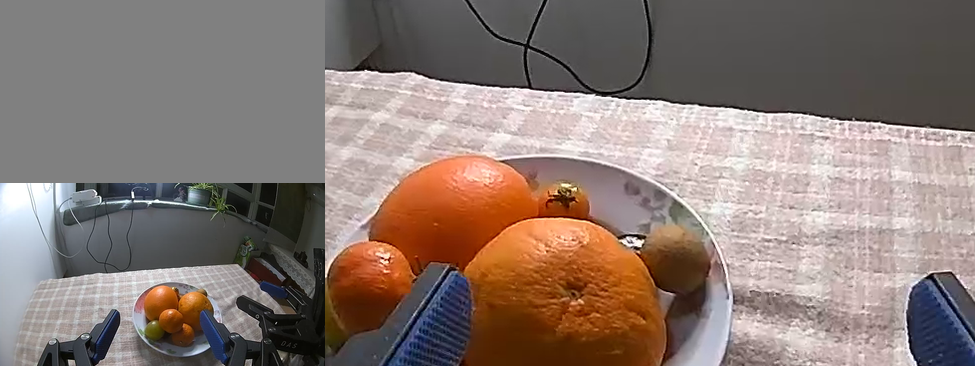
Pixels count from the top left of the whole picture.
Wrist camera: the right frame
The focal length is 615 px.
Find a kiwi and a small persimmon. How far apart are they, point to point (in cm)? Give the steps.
Kiwi: pixel (676, 258), depth ≈ 22.3 cm
Small persimmon: pixel (565, 198), depth ≈ 25.6 cm
Difference across the image ≈ 5.1 cm
Depth difference = 25.6 - 22.3 = 3.3 cm
Distance = √(difference across the image² + depth difference²) = √(5.1² + 3.3²) = 6.1 cm
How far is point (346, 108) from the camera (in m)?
0.395
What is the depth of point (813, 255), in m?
0.282
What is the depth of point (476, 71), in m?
0.741
